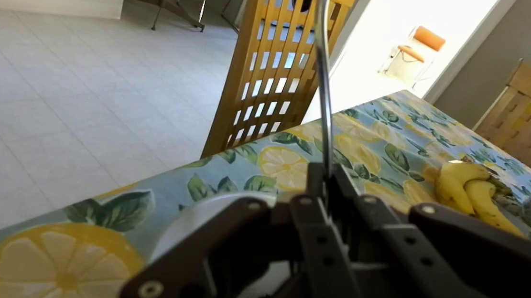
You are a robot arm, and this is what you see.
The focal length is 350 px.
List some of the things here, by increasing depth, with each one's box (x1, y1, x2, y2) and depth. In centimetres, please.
- yellow banana: [435, 160, 489, 216], 45.3 cm
- yellow banana: [464, 180, 525, 238], 47.1 cm
- orange and white chair: [380, 26, 445, 84], 459.3 cm

